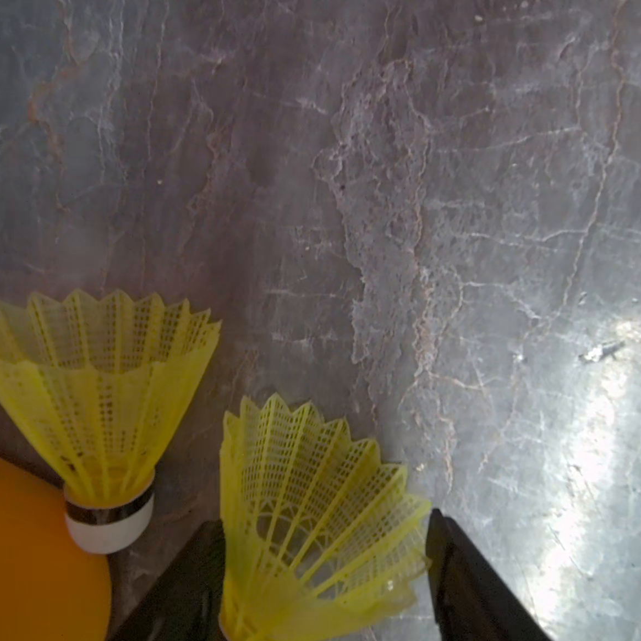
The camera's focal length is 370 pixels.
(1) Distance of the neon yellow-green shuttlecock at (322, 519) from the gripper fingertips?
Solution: 2.5cm
